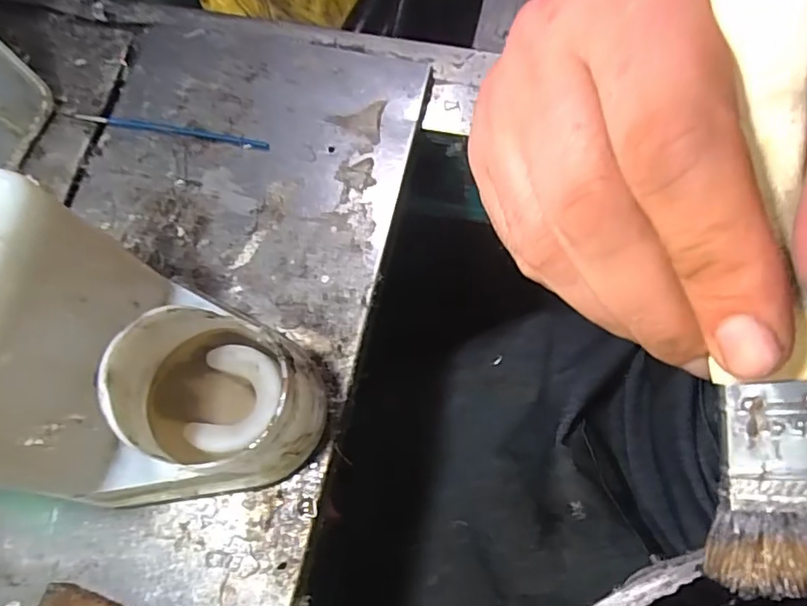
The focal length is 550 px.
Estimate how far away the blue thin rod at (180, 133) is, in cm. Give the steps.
Endpoints: (66, 113), (268, 146)
Real span: about 15.8 cm
Span in pixels = sqrt((268 - 66)^2 + (146 - 113)^2) = 205 px
Distance from the camera = focal length * real span / span in pixels = 550 * 15.8 / 205 = 42.4 cm
